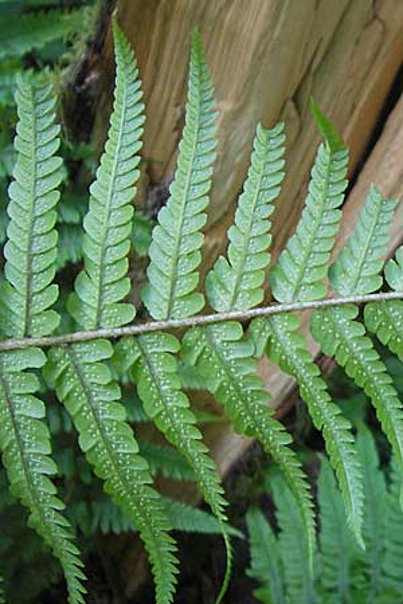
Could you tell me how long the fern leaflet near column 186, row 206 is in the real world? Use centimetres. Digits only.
8.0
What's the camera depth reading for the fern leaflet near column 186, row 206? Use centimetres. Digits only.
30.9
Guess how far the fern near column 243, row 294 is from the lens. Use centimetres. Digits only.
31.5
